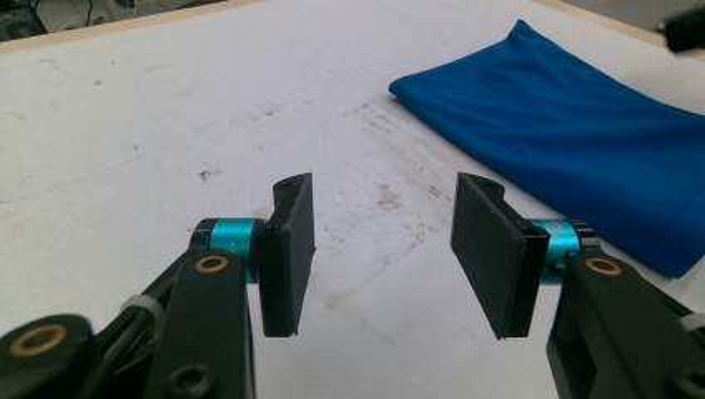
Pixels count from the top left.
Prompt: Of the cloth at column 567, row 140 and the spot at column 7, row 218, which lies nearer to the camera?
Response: The spot at column 7, row 218

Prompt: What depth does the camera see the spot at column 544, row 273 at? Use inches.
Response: About 3.2 inches

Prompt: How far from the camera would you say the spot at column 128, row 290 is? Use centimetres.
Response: About 17.4 centimetres

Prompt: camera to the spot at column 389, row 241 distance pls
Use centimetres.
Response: About 20.2 centimetres

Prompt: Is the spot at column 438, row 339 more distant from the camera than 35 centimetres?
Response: No

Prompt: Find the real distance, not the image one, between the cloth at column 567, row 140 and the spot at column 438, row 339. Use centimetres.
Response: About 19.6 centimetres

